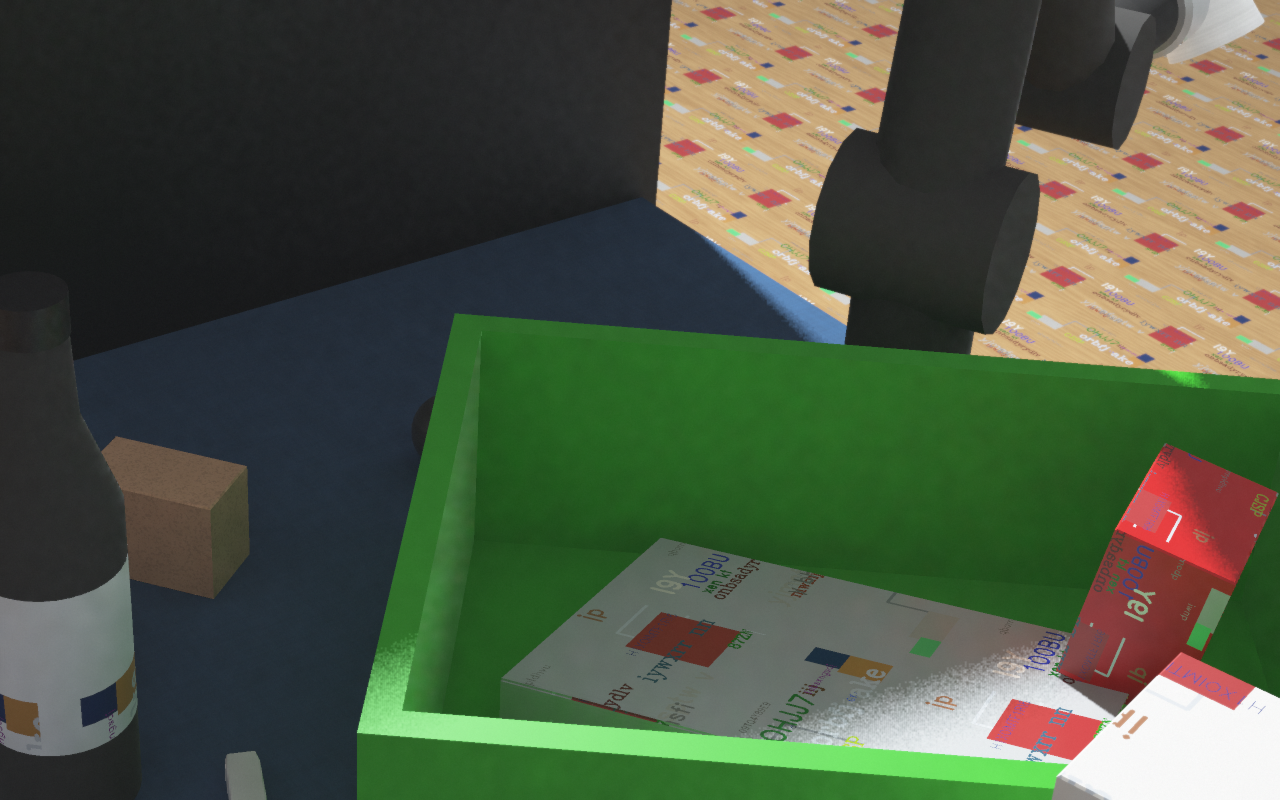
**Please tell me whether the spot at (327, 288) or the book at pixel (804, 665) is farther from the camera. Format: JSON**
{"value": "spot at (327, 288)"}

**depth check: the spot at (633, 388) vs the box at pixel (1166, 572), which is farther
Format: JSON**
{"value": "spot at (633, 388)"}

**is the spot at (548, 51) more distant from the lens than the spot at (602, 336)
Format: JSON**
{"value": true}

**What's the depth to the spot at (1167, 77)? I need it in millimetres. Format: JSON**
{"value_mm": 4114}

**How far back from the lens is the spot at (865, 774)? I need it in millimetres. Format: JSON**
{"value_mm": 776}

